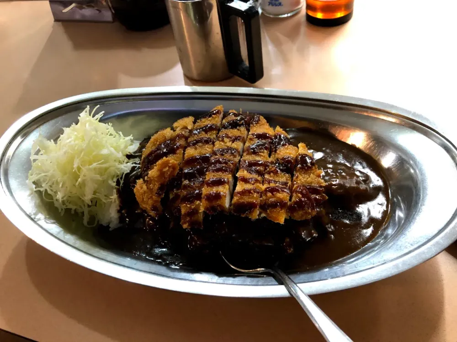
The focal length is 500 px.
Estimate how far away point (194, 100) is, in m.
0.37
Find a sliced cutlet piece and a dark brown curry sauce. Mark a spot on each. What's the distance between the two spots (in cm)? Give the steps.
Sliced cutlet piece: at (198, 166), depth ≈ 30.5 cm
Dark brown curry sauce: at (265, 235), depth ≈ 28.7 cm
Offset in the image plane ≈ 5.6 cm
Depth offset = 30.5 − 28.7 = 1.8 cm
Total distance = √(offset in the image plane² + depth offset²) = √(5.6² + 1.8²) = 5.9 cm
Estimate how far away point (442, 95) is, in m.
0.37
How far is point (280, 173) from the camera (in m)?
0.30
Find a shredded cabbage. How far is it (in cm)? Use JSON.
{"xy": [83, 168], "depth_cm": 31.9}
